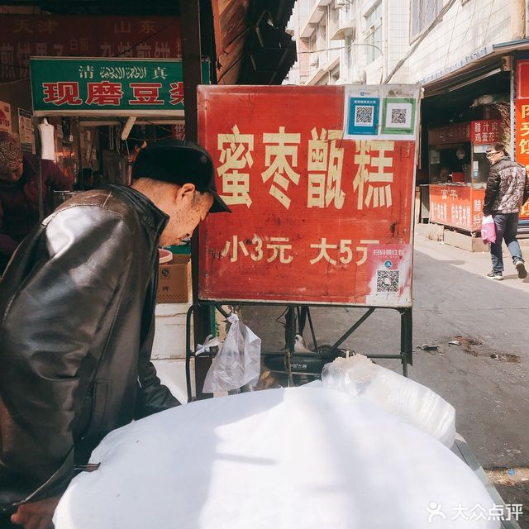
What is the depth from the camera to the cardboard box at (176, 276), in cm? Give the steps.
Edges: (174, 254), (174, 303)
Actual size parallel to the image plane ~ 38.9 cm
Size in pixels = 303 - 254 = 49 px
Focal length ~ 510 px
Depth = focal length * actual size / size in pixels = 510 * 38.9 / 49 = 404.9 cm
